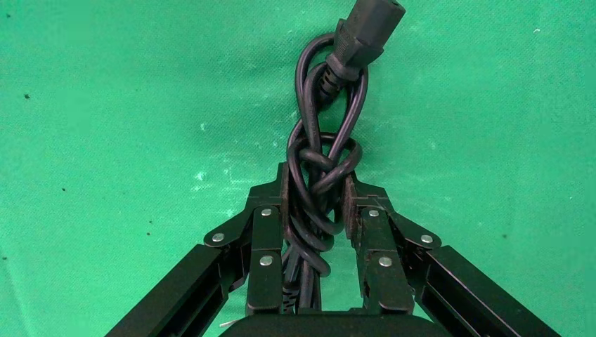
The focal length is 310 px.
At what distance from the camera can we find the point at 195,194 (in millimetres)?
189

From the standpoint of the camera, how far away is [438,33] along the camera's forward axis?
6.42 inches

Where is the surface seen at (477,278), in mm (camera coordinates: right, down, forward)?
(55, 33, 93)

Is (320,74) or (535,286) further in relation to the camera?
(535,286)

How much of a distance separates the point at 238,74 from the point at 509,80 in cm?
15.1

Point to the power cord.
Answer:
(318, 144)

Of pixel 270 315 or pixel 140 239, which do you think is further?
pixel 140 239

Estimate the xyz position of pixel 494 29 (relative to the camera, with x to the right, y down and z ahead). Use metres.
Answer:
(0.105, -0.077, 0.162)

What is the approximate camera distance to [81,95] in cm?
17.2

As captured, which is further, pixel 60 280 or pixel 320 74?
pixel 60 280

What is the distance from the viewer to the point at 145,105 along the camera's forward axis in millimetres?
173

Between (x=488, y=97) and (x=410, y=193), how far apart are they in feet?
0.230

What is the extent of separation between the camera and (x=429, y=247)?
0.348 ft

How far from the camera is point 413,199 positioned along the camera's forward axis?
19.0 cm

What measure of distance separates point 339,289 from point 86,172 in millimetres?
177

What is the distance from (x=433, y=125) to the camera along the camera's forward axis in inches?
6.97

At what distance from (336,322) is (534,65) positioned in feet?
0.597

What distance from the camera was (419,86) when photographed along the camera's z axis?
171 mm
